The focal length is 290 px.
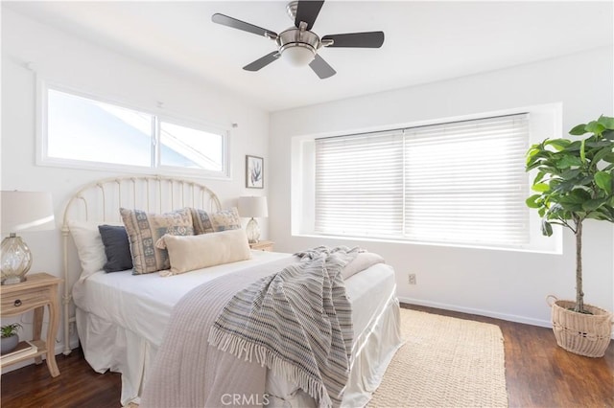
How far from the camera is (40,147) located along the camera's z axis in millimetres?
2211

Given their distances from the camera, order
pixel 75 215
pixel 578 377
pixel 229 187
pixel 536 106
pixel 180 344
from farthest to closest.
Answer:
1. pixel 229 187
2. pixel 536 106
3. pixel 75 215
4. pixel 578 377
5. pixel 180 344

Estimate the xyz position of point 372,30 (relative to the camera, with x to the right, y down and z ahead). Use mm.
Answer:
(525, -1390, 2318)

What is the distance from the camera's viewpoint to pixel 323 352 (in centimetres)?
130

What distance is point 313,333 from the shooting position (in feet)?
4.25

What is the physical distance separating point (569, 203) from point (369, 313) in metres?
1.86

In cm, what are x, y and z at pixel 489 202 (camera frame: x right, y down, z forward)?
(205, -2, 326)

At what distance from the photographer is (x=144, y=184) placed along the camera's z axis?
2.87 m

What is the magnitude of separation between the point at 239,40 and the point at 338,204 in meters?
2.47

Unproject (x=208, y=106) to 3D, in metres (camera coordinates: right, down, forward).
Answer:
(-1.19, -1.18, 3.51)

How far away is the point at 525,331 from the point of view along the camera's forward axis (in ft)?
8.91

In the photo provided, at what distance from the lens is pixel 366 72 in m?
3.07

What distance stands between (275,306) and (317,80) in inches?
108

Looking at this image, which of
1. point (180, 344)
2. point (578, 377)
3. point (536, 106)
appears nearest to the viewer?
point (180, 344)

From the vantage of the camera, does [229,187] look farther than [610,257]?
Yes

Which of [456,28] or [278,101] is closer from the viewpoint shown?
[456,28]

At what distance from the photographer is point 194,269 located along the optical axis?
2176mm

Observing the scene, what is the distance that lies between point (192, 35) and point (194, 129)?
121 cm

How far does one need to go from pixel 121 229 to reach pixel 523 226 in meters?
3.87

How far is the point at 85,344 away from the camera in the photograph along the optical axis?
7.05 feet

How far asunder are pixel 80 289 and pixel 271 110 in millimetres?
3237

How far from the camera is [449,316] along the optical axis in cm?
307
